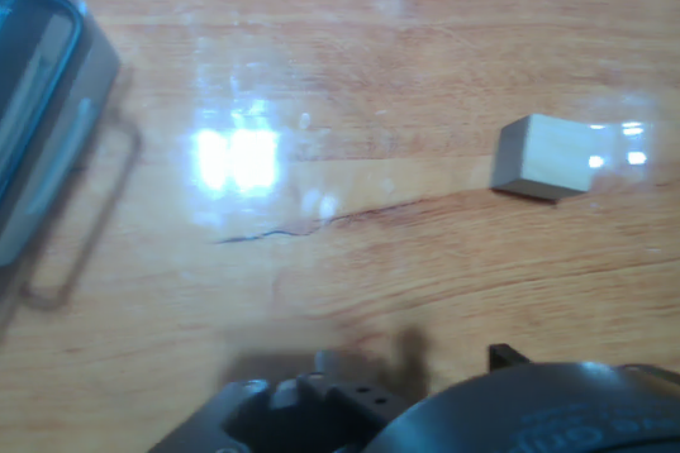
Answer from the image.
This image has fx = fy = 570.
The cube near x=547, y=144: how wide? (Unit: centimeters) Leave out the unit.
6.5
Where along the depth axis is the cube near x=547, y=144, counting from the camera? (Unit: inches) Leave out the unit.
15.7
